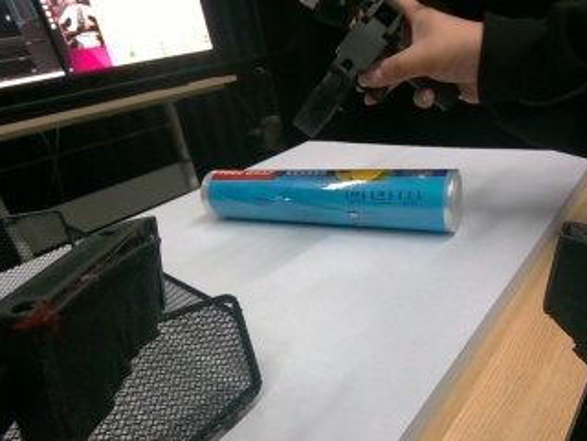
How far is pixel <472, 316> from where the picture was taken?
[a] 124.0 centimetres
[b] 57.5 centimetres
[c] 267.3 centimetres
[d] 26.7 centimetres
d
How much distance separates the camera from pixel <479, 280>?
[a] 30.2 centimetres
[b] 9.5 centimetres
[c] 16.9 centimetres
a
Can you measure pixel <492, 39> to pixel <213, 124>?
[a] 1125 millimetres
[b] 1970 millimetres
b
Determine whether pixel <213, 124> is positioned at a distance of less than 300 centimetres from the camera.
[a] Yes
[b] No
a
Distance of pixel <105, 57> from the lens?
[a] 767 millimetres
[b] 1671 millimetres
b
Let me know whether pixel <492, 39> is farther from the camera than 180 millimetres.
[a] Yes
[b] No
a
